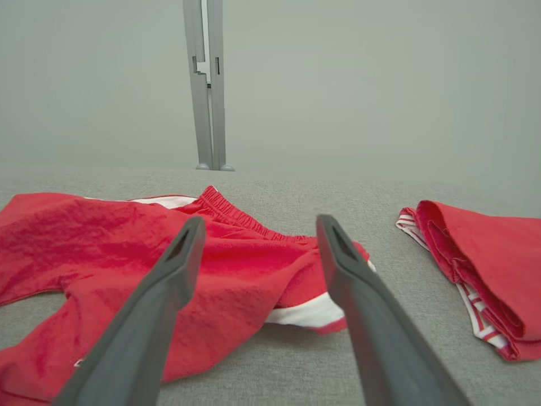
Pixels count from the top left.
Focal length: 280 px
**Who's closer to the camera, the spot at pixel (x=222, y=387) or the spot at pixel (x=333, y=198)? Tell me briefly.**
The spot at pixel (x=222, y=387) is nearer.

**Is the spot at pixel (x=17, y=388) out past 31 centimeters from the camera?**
nope

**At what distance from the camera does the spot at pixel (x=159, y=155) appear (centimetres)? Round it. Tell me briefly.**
73 centimeters or so.

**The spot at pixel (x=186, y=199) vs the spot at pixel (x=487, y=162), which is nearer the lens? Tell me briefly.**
The spot at pixel (x=186, y=199) is closest.

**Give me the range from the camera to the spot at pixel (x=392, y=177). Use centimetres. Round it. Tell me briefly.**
The depth is 76 centimeters.

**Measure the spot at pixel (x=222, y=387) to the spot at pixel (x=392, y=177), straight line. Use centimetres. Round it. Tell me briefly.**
That's roughly 70 centimeters.

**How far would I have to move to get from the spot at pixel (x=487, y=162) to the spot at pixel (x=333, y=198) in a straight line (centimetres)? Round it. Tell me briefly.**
Roughly 59 centimeters.

